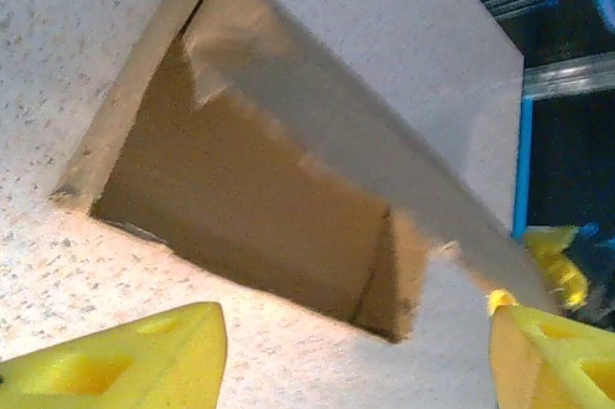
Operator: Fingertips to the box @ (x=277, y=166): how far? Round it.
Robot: Around 11 inches
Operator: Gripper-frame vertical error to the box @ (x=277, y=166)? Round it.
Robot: Down by 4 inches
